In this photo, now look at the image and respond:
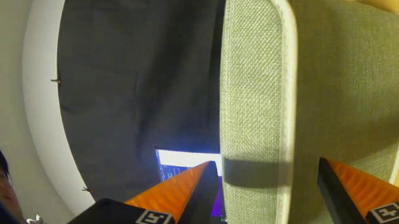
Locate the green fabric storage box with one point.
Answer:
(301, 96)

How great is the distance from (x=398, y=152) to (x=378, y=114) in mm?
65

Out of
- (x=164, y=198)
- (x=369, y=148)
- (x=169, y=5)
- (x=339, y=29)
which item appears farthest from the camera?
(x=169, y=5)

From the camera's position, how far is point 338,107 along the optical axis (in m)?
0.143

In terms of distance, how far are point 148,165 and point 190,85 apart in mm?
618

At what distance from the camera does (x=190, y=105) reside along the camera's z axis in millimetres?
1117

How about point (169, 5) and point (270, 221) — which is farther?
point (169, 5)

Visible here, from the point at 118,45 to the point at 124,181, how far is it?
964 mm

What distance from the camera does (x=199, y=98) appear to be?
43.20 inches

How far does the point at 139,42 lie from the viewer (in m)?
1.112

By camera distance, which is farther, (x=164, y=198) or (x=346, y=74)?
(x=346, y=74)

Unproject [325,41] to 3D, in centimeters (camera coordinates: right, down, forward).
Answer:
(9.1, -6.0, 13.2)

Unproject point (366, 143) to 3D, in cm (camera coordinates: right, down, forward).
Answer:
(14.2, 4.0, 14.8)

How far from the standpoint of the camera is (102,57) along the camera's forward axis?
119.2cm

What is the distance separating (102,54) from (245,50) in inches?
49.93

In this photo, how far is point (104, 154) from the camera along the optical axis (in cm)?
131.9

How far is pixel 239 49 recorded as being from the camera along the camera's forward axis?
0.460 feet

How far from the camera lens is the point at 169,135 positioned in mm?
1187
